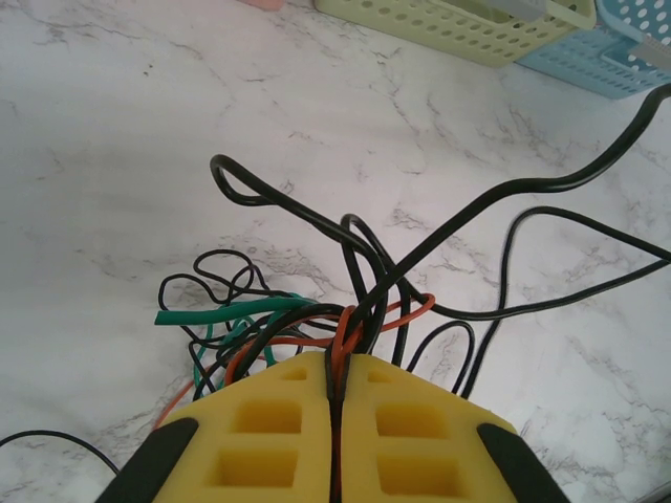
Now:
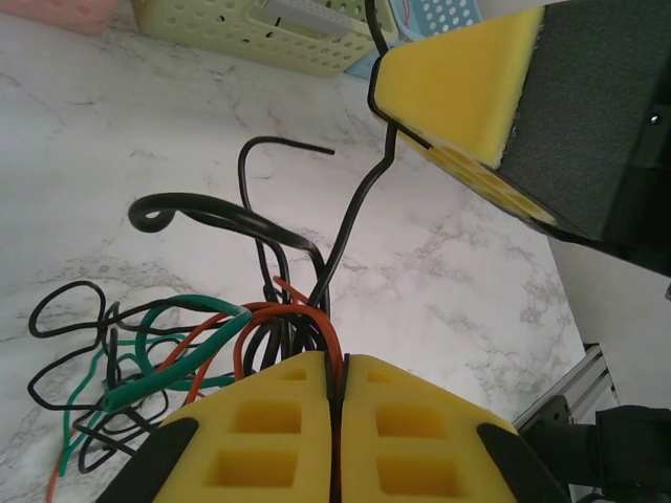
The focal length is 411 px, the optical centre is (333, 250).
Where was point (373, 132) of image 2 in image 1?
[535, 132]
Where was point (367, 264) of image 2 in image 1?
[509, 281]
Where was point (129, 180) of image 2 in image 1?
[285, 162]
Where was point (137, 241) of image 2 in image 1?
[286, 226]
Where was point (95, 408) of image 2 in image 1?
hidden
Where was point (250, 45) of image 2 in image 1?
[421, 27]
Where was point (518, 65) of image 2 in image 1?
out of view
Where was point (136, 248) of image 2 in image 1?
[284, 233]
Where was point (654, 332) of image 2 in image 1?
out of view
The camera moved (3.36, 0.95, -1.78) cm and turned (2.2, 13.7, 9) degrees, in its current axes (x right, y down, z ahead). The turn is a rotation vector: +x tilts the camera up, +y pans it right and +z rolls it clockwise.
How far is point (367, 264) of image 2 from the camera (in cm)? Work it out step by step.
In image 1: (509, 281)
Lens distortion: small
Without the rotation = (509, 281) rotated by (-2.2, -13.7, -9) degrees = (406, 276)
Disparity in x = 406 - 367 = 39 px
Pixels from centre = 406 - 333 = 73 px
Depth = (focal length · move right - pixels from centre · move ahead) / disparity = (411 · 3.36 - 73 · (-1.78)) / 39 = (1380.96 - (-129.94)) / 39 = 1510.9 / 39 = 38.7 cm
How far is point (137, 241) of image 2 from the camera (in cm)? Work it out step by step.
In image 1: (286, 226)
Lens distortion: small
Without the rotation = (286, 226) rotated by (-2.2, -13.7, -9) degrees = (180, 257)
Disparity in x = 180 - 137 = 43 px
Pixels from centre = 180 - 333 = -153 px
Depth = (focal length · move right - pixels from centre · move ahead) / disparity = (411 · 3.36 - (-153) · (-1.78)) / 43 = (1380.96 - 272.34) / 43 = 1108.62 / 43 = 25.8 cm
